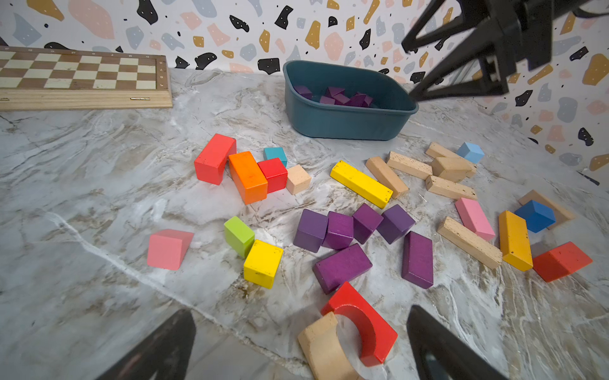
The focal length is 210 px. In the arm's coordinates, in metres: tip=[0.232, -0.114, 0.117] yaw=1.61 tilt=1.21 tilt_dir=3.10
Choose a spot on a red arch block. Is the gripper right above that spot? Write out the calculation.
Red arch block: pixel (365, 322)
Spot straight below the gripper: (274, 357)
Error right in the image ≈ 0.076 m
Error up in the image ≈ 0.022 m
Image right, in the arm's axes = (cos(yaw), sin(yaw)) = (cos(1.61), sin(1.61)) = (-0.039, 0.999)
Image up, in the arm's axes = (-sin(yaw), cos(yaw)) = (-0.999, -0.039)
Move = error right × image right + error up × image up = 0.076 × (-0.039, 0.999) + 0.022 × (-0.999, -0.039) = (-0.025, 0.075) m
Target = tip + move = (0.232, -0.114) + (-0.025, 0.075) = (0.207, -0.039) m
Distance to move = √((-0.025)² + 0.075²) = 0.079 m
Lined up (within 0.02 m)? 0.079 ≥ 0.02, so no
